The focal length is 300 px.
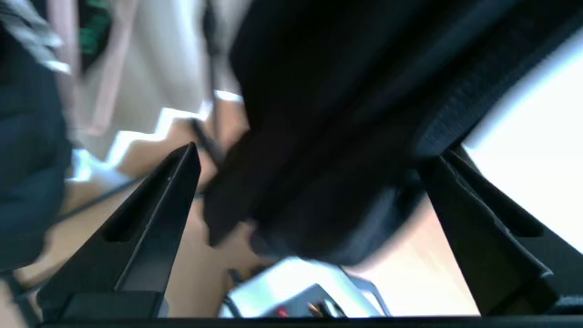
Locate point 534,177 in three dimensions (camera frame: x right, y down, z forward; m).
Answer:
(0.948, 0.054, 1.146)

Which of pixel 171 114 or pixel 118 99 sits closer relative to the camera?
pixel 118 99

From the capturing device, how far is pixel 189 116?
45.62 inches

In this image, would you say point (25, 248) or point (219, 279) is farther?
point (219, 279)

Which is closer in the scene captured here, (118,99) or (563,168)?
(118,99)

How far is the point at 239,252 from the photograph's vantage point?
1.091m

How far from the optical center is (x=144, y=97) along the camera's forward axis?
928 millimetres

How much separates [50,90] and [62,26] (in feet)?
0.260

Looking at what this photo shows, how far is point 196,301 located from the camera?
3.323ft

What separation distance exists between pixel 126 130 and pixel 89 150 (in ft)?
0.556

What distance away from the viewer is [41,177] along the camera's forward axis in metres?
0.377

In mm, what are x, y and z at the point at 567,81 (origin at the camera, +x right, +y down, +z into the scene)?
(874, -256, 931)

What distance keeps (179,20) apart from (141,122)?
47.4 cm

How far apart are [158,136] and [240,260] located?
55.8cm

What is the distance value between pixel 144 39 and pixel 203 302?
0.834 metres

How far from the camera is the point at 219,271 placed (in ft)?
3.470

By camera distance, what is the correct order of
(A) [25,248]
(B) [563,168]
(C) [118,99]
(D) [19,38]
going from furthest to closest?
1. (B) [563,168]
2. (C) [118,99]
3. (A) [25,248]
4. (D) [19,38]

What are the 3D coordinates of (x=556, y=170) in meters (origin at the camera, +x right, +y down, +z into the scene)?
(0.964, 0.027, 1.071)

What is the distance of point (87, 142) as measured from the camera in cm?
90.2

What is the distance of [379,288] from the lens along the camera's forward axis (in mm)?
1154

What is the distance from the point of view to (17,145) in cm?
30.5

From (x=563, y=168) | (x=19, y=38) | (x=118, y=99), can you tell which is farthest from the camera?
(x=563, y=168)

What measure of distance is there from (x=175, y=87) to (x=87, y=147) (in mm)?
328
